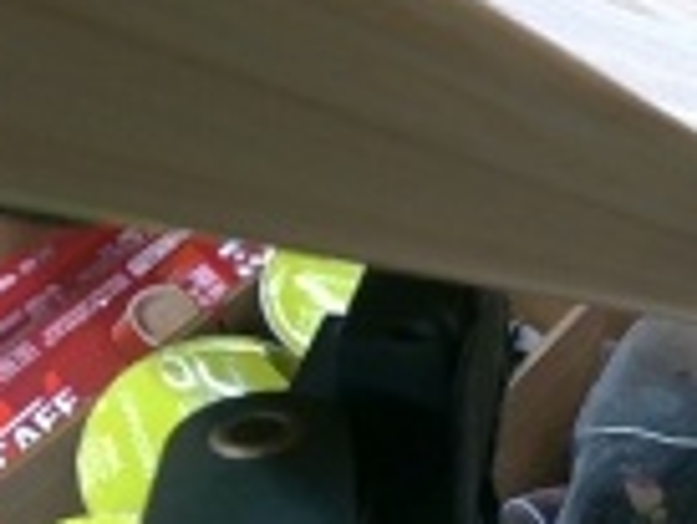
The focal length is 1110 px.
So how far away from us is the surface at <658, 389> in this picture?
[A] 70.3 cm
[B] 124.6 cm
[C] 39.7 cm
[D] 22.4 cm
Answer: [D] 22.4 cm
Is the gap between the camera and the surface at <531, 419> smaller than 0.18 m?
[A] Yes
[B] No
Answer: [B] No
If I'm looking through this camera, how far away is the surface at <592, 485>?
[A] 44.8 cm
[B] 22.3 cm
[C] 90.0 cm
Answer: [B] 22.3 cm
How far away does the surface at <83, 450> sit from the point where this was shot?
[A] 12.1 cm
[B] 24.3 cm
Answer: [B] 24.3 cm
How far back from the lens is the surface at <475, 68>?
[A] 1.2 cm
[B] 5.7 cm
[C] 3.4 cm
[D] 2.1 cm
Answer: [B] 5.7 cm
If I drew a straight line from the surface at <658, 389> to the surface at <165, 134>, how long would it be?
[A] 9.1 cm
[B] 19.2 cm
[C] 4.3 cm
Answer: [B] 19.2 cm
